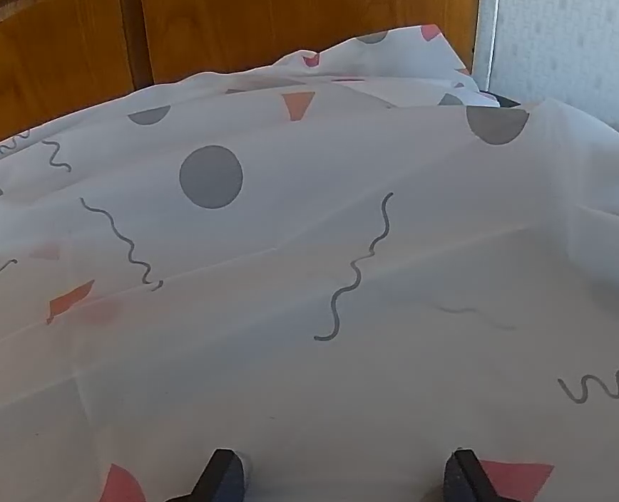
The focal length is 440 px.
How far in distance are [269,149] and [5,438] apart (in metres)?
0.16

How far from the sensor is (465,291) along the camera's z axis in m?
0.17

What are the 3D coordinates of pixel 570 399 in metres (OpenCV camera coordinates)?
(0.089, 0.047, 0.123)

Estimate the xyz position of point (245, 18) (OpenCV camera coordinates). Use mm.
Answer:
(-64, -230, 382)

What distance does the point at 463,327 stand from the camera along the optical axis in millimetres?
153

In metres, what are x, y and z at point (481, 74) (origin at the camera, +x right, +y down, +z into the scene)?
(0.209, -0.236, 0.501)

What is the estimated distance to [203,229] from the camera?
8.04 inches

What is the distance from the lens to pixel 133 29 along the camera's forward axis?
1.152ft

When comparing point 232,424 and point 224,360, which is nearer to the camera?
point 232,424

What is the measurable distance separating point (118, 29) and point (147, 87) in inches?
2.66

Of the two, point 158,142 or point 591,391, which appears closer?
point 591,391

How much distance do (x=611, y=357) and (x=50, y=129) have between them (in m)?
0.44

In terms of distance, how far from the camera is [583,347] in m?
0.14

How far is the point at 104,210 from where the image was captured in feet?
0.69

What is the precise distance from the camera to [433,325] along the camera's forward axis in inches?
6.07

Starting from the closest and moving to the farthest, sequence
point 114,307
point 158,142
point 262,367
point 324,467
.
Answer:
point 324,467 → point 262,367 → point 114,307 → point 158,142

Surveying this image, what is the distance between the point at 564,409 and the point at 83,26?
17.45 inches

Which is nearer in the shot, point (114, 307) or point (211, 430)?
point (211, 430)

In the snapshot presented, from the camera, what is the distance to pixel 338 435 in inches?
4.73

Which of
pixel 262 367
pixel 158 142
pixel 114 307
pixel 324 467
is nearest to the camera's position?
pixel 324 467

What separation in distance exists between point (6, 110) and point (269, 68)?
252 millimetres

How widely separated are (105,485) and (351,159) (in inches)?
6.30

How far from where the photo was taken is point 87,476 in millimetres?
110
